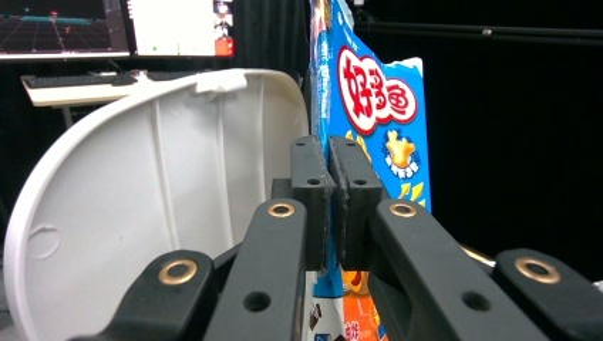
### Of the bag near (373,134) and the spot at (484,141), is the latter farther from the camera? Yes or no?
Yes.

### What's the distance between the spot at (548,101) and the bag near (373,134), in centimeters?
105.5 cm.

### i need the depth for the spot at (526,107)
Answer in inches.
37.4 in.

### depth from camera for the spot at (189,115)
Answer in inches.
4.6 in.

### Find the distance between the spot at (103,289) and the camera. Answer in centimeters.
9.4 cm.

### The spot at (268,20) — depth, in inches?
97.6 in.

